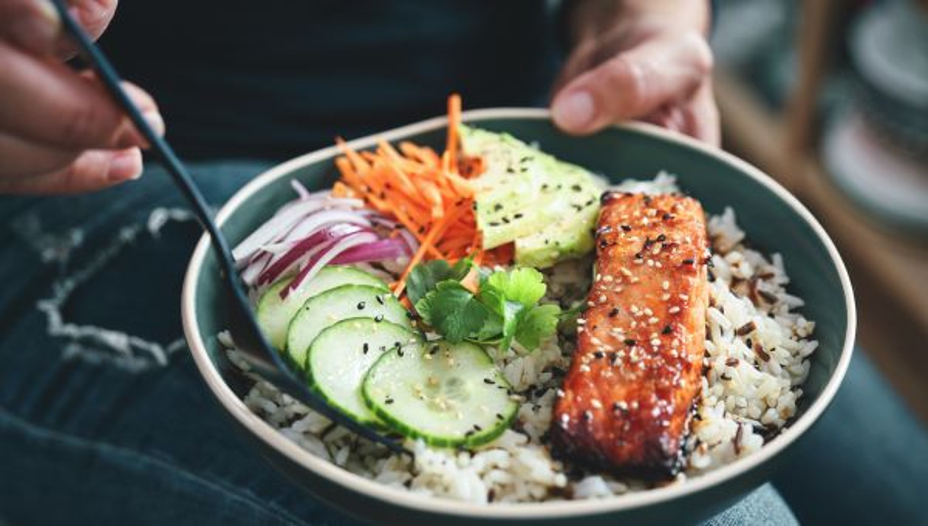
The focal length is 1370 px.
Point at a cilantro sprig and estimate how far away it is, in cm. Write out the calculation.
Location: (484, 305)
Edge pixels: (407, 288), (559, 319)
Apparent size = √((559 − 407)² + (319 − 288)²) = 155 px
Actual size ≈ 5.2 cm
Distance from the camera = focal length × actual size ÷ apparent size = 1370 × 5.2 ÷ 155 = 46.0 cm
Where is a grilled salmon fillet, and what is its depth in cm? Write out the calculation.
Location: (638, 339)
Edge pixels: (616, 472), (662, 197)
Apparent size = √((662 − 616)² + (472 − 197)²) = 279 px
Actual size ≈ 9.1 cm
Distance from the camera = focal length × actual size ÷ apparent size = 1370 × 9.1 ÷ 279 = 44.7 cm
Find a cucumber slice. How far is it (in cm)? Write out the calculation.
Location: (441, 395)
Edge pixels: (364, 381), (517, 407)
Apparent size = √((517 − 364)² + (407 − 381)²) = 155 px
Actual size ≈ 5.0 cm
Distance from the camera = focal length × actual size ÷ apparent size = 1370 × 5.0 ÷ 155 = 44.2 cm
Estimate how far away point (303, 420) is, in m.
0.447
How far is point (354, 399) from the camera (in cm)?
44.0
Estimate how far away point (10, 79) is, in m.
0.408
